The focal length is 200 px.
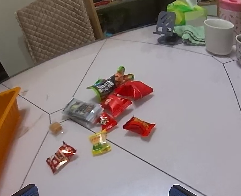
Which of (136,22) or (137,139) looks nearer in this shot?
(137,139)

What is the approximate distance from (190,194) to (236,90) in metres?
0.354

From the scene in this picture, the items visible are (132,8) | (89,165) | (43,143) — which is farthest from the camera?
(132,8)

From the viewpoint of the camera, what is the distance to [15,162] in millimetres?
346

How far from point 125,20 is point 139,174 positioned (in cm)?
143.3

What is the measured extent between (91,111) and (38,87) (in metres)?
0.265

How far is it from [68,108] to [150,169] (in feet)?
0.703

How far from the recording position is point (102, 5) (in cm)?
106.6

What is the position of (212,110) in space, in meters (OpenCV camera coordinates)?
(0.174, 0.016, 0.353)

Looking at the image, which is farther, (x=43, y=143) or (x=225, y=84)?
(x=225, y=84)

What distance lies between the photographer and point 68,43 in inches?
49.75

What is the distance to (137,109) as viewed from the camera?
1.296 ft

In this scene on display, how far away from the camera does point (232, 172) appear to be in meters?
0.247

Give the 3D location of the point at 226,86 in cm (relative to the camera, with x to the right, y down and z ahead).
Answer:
(23.2, -3.5, 40.0)

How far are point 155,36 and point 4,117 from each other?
535 millimetres

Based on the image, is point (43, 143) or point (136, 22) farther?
point (136, 22)

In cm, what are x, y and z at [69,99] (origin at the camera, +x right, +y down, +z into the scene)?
(-12.1, 0.1, 47.3)

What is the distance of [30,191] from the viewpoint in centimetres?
10.3

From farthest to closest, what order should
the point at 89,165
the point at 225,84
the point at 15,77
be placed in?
the point at 15,77
the point at 225,84
the point at 89,165

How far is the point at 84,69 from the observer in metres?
0.576

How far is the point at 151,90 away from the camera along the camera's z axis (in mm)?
408

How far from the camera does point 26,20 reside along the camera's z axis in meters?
1.111

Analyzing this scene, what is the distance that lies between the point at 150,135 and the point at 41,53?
3.701 feet
